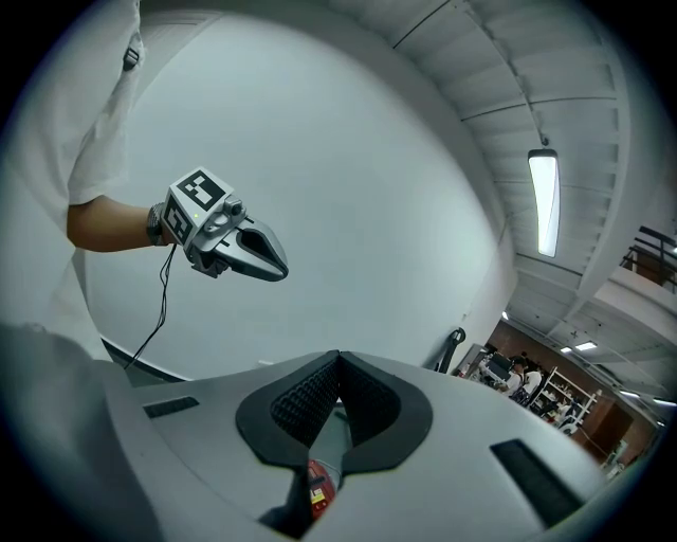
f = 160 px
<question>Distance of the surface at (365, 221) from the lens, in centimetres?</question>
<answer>Estimated at 75.7cm.</answer>
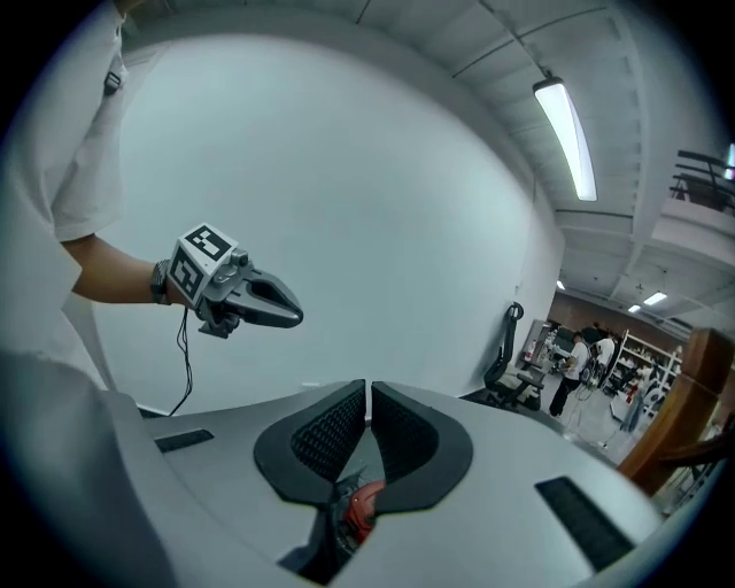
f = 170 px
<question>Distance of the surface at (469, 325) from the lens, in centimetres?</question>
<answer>Estimated at 117.9cm.</answer>
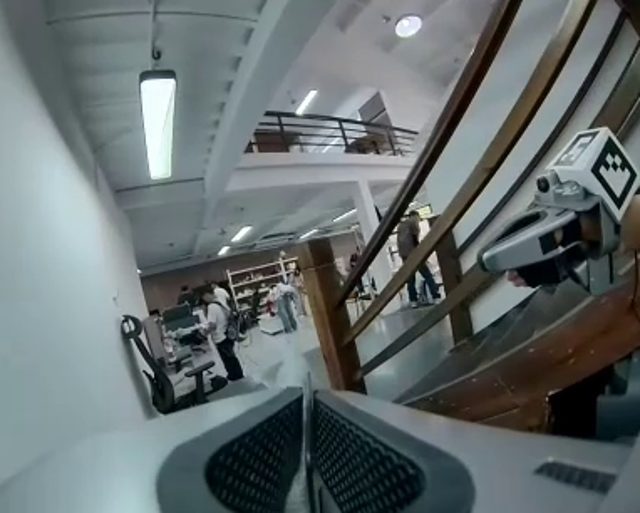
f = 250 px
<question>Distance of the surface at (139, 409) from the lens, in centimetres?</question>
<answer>Estimated at 128.8cm.</answer>
